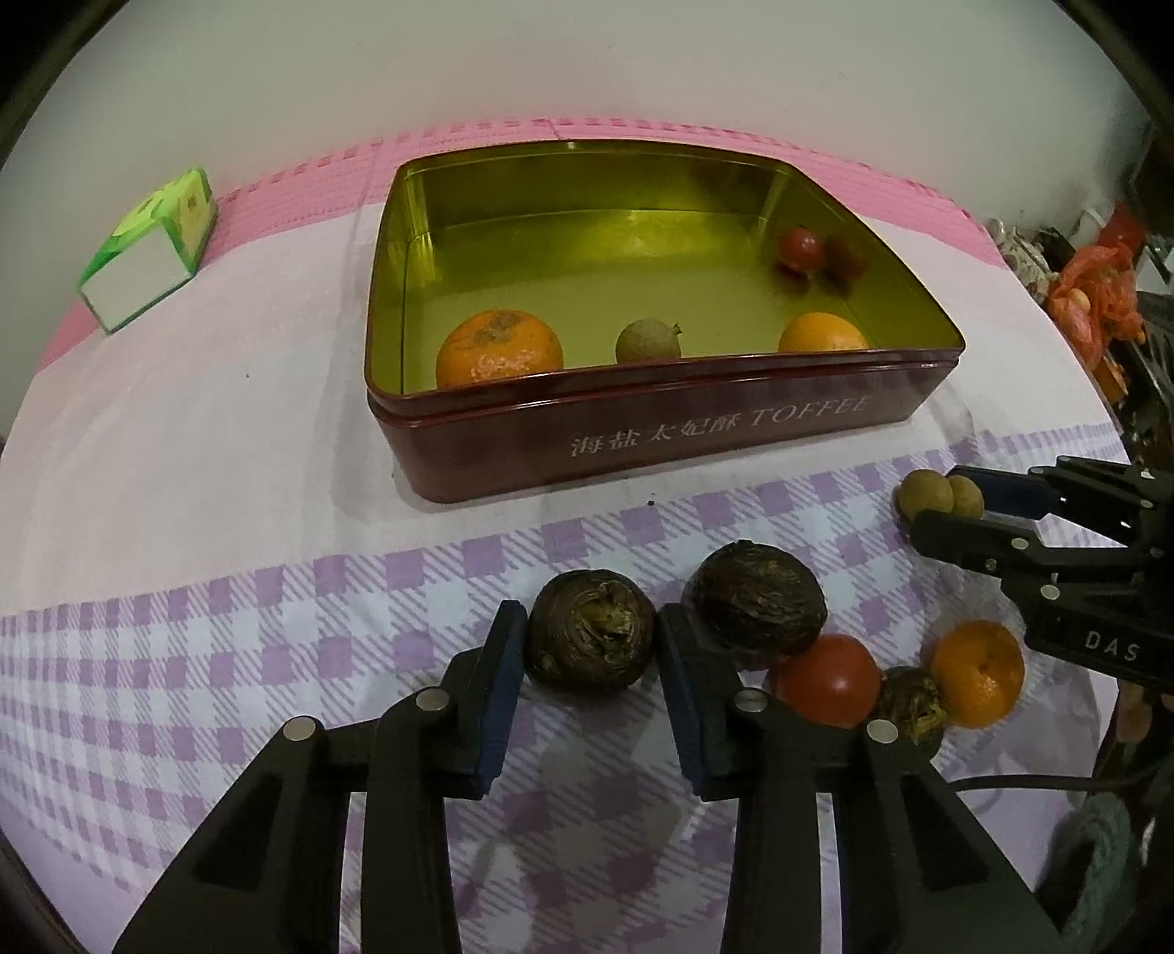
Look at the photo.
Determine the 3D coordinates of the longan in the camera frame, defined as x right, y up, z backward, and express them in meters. (0.020, 0.054, -0.150)
